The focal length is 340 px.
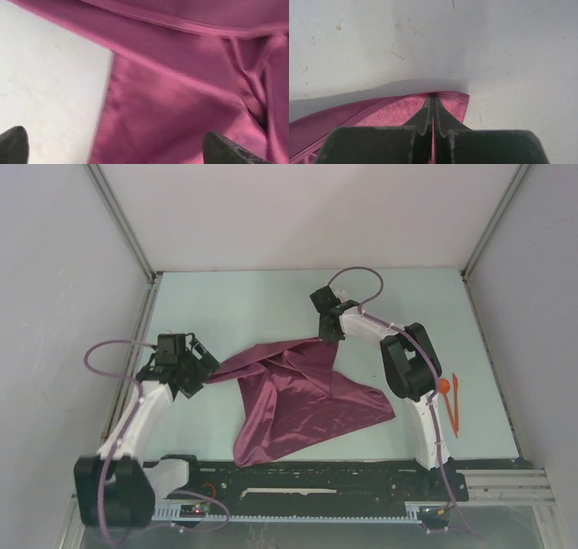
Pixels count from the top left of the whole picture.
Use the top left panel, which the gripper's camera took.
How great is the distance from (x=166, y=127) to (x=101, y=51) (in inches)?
3.96

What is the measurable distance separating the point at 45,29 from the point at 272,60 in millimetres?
246

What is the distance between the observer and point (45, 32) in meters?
0.24

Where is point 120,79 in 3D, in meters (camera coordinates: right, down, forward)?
(-0.020, -0.002, 0.282)

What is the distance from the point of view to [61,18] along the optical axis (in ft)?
0.79

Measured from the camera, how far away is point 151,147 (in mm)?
314

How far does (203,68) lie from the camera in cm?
31.7

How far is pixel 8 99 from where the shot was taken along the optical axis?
236 mm

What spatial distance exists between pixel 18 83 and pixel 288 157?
319mm

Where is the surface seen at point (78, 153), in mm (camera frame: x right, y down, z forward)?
(-55, 59, 277)

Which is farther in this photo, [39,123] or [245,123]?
[245,123]

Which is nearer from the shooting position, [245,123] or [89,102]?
[89,102]

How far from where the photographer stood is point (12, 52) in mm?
231

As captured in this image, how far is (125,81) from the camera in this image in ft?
0.93

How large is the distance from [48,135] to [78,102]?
0.04m

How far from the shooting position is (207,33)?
0.32 m
